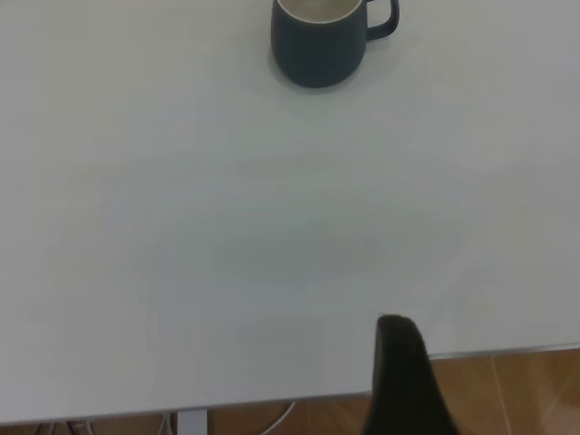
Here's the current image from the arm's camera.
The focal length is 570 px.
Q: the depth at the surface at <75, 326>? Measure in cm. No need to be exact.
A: approximately 43 centimeters
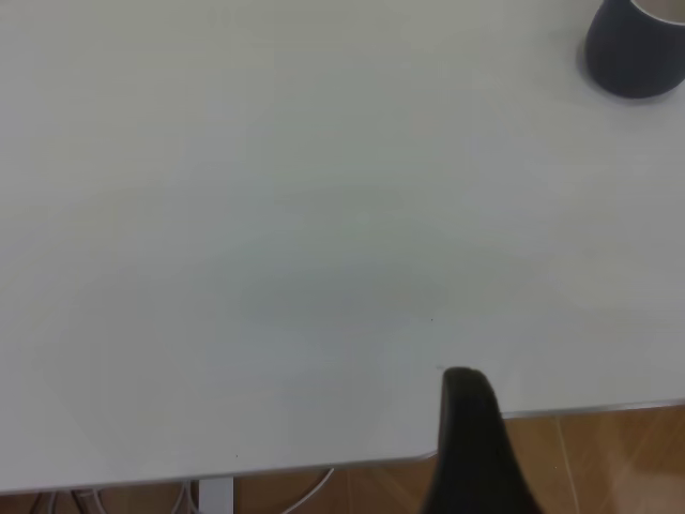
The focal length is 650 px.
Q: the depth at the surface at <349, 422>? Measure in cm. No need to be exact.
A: approximately 41 centimeters
